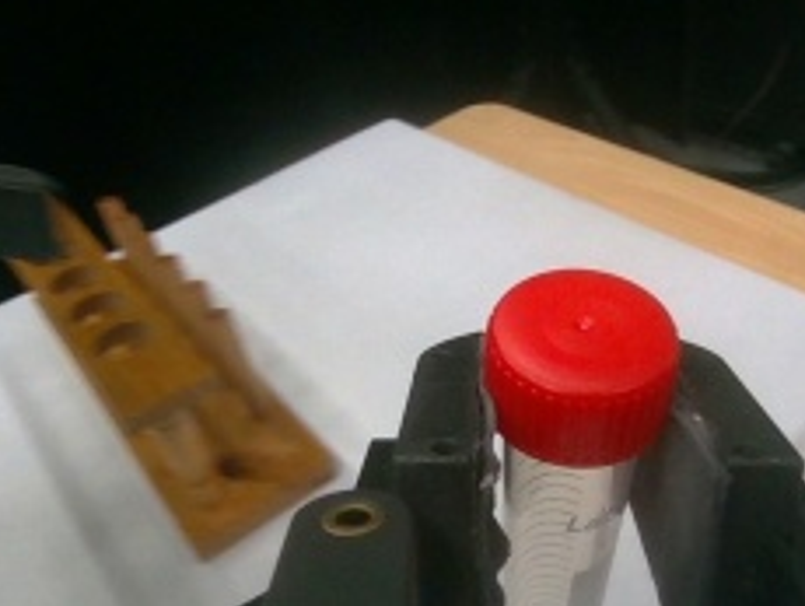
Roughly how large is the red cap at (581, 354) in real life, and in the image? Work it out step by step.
True size ≈ 2.2 cm
Edges: (581, 271), (581, 464)
Size in pixels = 464 − 271 = 193 px
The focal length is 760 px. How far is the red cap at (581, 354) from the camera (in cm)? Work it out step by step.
Distance from the camera = focal length × true size ÷ size in pixels = 760 × 2.2 ÷ 193 = 8.7 cm
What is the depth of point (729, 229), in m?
0.478
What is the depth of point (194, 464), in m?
0.300
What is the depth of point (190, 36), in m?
1.059
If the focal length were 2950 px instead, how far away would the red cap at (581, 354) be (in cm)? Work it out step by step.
Distance from the camera = focal length × true size ÷ size in pixels = 2950 × 2.2 ÷ 193 = 33.6 cm
